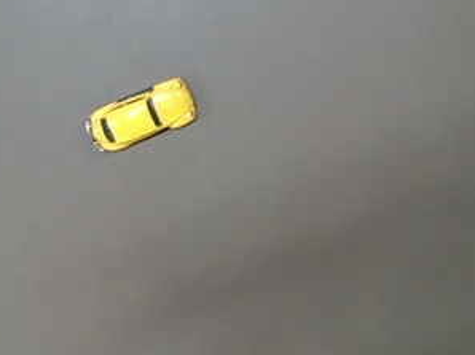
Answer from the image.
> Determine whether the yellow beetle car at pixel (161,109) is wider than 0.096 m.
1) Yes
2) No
2
